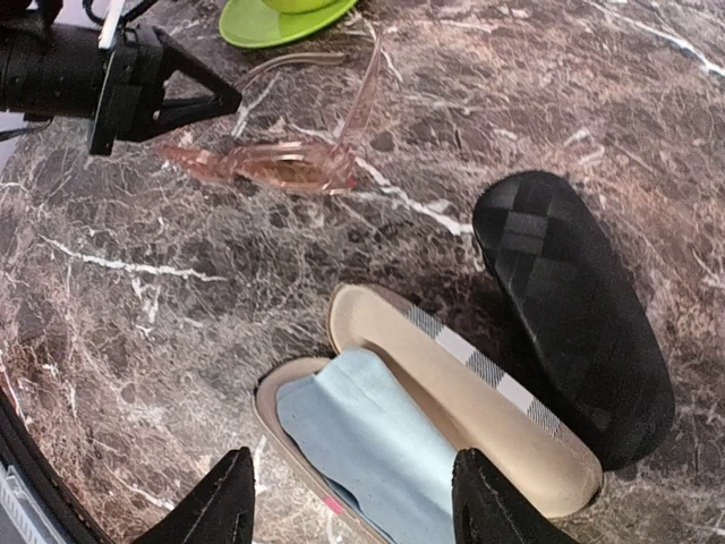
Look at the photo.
**Question:** For this image, determine the depth of point column 146, row 396.
A) 14 cm
B) 25 cm
**Answer:** B

**Question:** Is it point column 517, row 292 or point column 303, row 229 that's closer to the camera?
A) point column 517, row 292
B) point column 303, row 229
**Answer:** A

**Question:** closer to camera: point column 304, row 383 or point column 433, row 500?
A) point column 433, row 500
B) point column 304, row 383
**Answer:** A

**Question:** Find the depth of point column 77, row 329.
A) 13 cm
B) 28 cm
C) 42 cm
D) 19 cm
**Answer:** B

